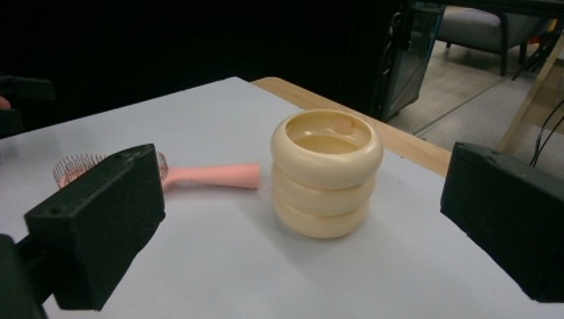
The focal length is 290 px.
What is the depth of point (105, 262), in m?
0.064
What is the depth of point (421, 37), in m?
1.562
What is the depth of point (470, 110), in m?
2.086
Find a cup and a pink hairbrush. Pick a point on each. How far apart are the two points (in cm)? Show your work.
Cup: at (326, 142), depth ≈ 31.6 cm
Pink hairbrush: at (240, 176), depth ≈ 32.7 cm
Offset in the image plane ≈ 10.3 cm
Depth offset = 32.7 − 31.6 = 1.1 cm
Total distance = √(offset in the image plane² + depth offset²) = √(10.3² + 1.1²) = 10.4 cm
